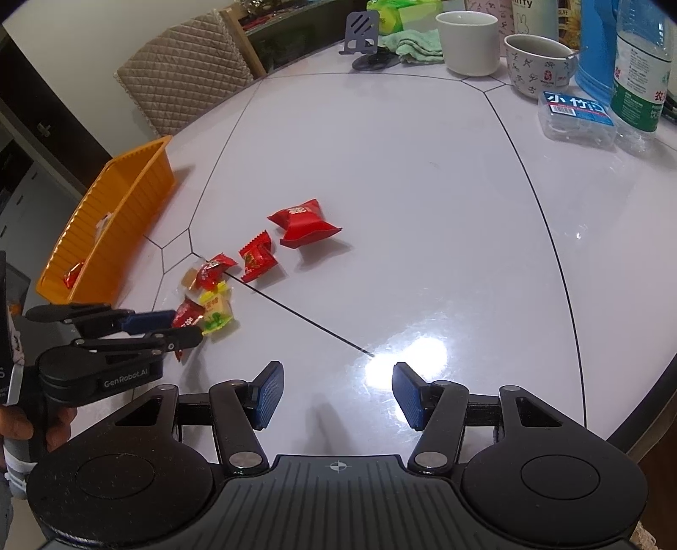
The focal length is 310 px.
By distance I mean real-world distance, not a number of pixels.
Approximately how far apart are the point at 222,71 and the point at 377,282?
1.10m

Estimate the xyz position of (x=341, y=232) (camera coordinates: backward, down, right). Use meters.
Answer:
(-0.266, -0.051, 0.003)

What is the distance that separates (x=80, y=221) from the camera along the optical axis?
0.40 m

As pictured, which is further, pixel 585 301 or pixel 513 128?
pixel 513 128

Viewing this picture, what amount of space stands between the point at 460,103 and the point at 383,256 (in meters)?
0.23

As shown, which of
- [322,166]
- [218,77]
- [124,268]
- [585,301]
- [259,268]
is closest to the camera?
[585,301]

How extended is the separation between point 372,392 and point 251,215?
217 mm

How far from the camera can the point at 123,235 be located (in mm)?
338

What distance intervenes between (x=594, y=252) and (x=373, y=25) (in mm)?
421

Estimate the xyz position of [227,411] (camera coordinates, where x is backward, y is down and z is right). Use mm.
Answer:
(-77, 32, -29)

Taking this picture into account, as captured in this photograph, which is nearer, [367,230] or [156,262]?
[367,230]

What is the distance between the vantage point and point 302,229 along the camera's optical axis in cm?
24.0

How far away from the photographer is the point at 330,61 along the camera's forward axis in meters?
0.47

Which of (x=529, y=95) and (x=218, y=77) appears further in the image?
(x=218, y=77)

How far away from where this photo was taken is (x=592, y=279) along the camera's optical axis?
17.8 centimetres

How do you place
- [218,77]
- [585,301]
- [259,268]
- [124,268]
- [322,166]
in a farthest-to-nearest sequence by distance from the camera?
[218,77] → [124,268] → [322,166] → [259,268] → [585,301]

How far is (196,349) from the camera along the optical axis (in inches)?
10.19

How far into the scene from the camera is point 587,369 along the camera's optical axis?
15.6 cm

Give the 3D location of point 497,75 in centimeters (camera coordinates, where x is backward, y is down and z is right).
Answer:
(-31.6, -29.6, 21.8)

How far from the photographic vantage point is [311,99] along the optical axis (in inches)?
15.88

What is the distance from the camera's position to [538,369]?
0.17 m

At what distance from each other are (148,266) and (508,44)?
0.50 metres

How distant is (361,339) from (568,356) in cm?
14.5
